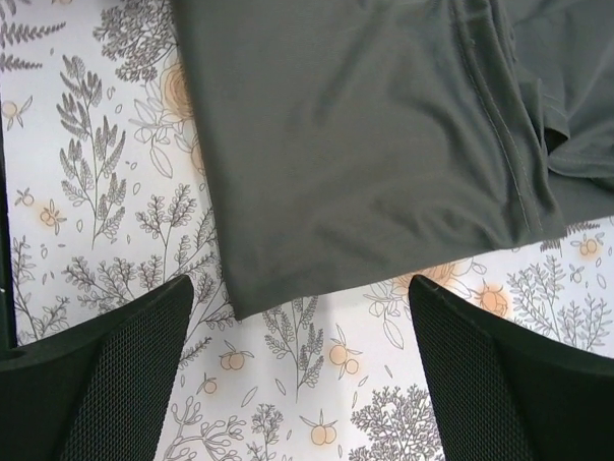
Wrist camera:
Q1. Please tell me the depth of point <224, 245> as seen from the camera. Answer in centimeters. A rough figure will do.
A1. 22 centimeters

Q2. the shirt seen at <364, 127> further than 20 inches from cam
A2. no

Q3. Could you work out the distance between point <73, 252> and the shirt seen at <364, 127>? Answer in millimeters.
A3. 178 millimeters

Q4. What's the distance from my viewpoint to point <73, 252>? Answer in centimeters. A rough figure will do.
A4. 22 centimeters

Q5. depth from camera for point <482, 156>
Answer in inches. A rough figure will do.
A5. 9 inches

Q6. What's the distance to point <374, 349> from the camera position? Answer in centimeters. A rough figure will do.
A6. 24 centimeters

